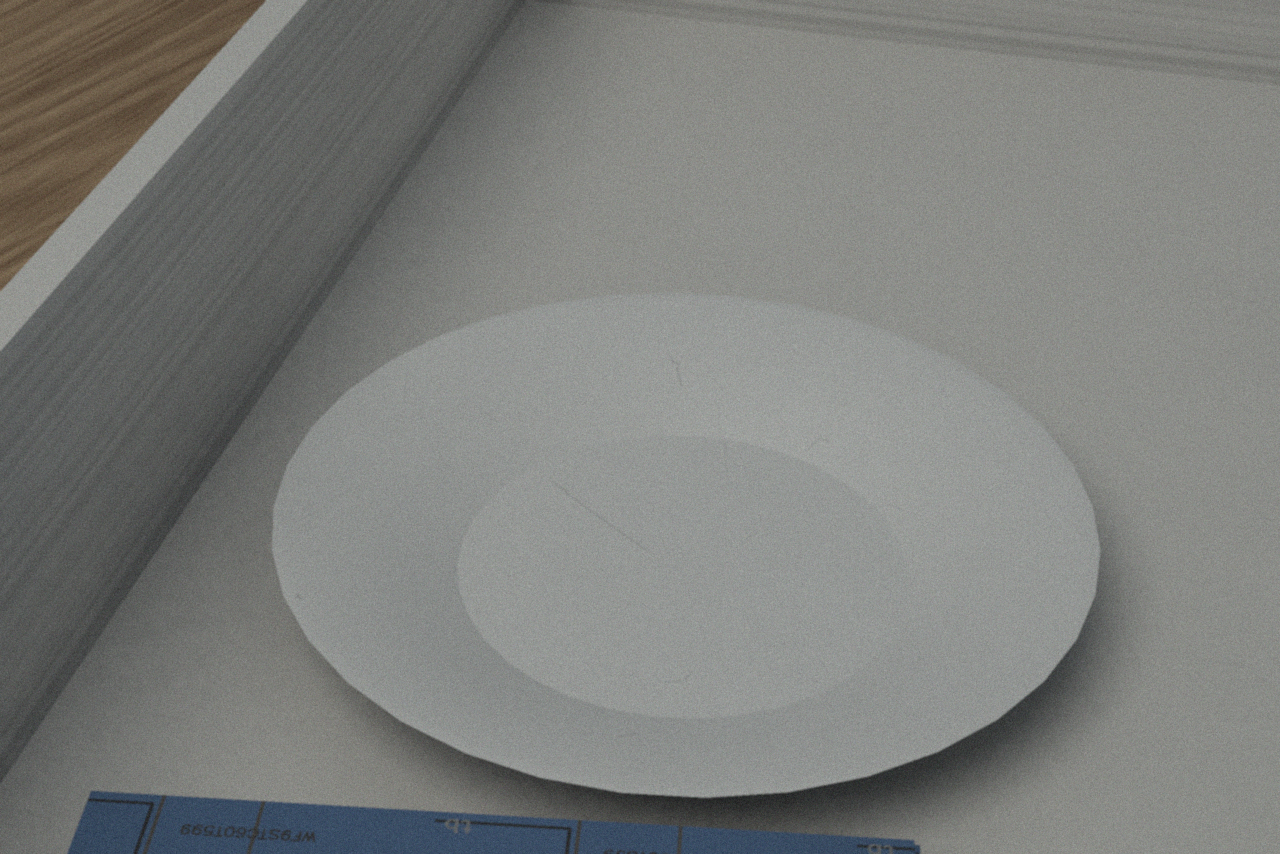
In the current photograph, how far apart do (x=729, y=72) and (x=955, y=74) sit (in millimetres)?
62

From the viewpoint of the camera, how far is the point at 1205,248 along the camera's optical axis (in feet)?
1.712

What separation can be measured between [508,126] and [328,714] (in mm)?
227

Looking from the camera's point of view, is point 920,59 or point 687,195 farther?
point 920,59

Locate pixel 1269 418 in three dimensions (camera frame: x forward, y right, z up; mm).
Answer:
(463, 134, 2)

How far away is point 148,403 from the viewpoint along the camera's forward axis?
1.326ft

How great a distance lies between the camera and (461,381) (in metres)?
0.443

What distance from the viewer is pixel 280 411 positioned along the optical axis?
0.458m

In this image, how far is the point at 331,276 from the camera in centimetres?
49.7

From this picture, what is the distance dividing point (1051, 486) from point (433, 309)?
15.3cm

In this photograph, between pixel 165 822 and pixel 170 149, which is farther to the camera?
pixel 170 149

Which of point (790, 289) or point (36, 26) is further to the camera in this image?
point (36, 26)

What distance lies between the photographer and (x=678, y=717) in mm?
377

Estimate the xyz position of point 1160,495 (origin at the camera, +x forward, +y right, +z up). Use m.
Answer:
(0.439, 0.105, -0.014)

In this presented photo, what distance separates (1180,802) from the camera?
0.368m

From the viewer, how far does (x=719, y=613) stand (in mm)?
400

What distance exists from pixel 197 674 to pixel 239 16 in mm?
290
